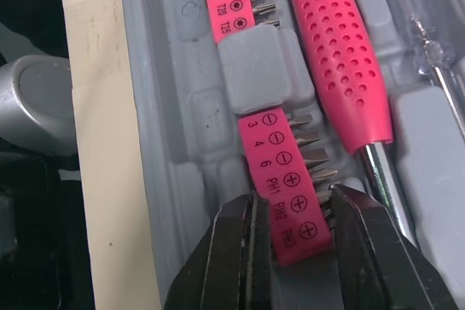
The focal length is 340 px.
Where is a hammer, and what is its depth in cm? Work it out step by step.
Pixel: (337, 53)
Opposite edges: (323, 106), (385, 87)
Apparent size = √((385 - 323)² + (106 - 87)²) = 65 px
Physical size ≈ 2.1 cm
Distance = focal length · physical size / apparent size = 340 · 2.1 / 65 = 11.0 cm
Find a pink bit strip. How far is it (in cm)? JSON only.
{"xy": [287, 163], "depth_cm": 10.6}
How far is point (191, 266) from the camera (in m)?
0.066
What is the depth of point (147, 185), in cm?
10.7
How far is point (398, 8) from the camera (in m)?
0.120
